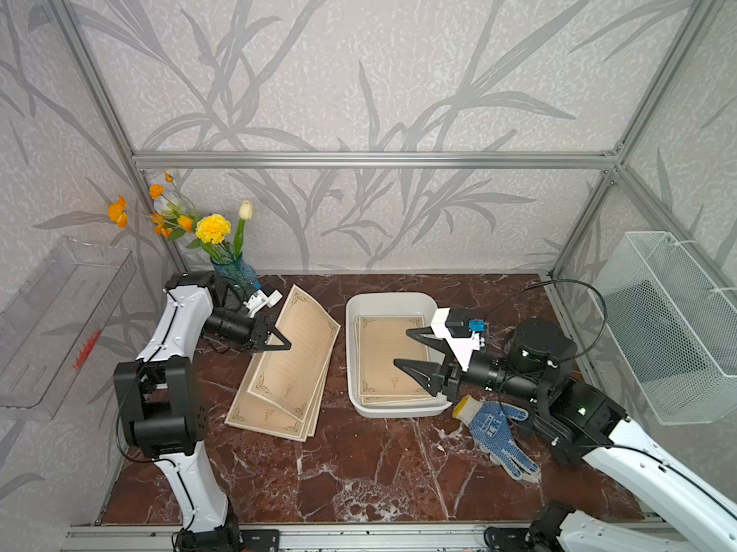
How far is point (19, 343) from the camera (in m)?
0.669
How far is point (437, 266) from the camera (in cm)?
125.9
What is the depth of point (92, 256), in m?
0.886
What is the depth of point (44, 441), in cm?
72.5
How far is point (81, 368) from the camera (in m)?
0.652
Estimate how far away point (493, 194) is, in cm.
106.3
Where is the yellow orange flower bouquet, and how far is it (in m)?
(172, 213), 1.014 m
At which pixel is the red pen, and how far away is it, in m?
(90, 342), 0.684 m
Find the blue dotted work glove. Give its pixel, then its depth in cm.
(491, 424), 91.1 cm
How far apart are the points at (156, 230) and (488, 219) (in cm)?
92.6
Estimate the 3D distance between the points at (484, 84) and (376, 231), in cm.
45.8
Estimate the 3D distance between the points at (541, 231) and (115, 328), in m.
1.185
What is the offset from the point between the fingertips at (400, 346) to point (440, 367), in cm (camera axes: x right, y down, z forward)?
4.7, 2.1, -6.9
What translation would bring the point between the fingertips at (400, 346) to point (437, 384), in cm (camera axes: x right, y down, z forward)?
4.5, 4.6, -6.0
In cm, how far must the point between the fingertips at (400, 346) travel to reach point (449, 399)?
10.5
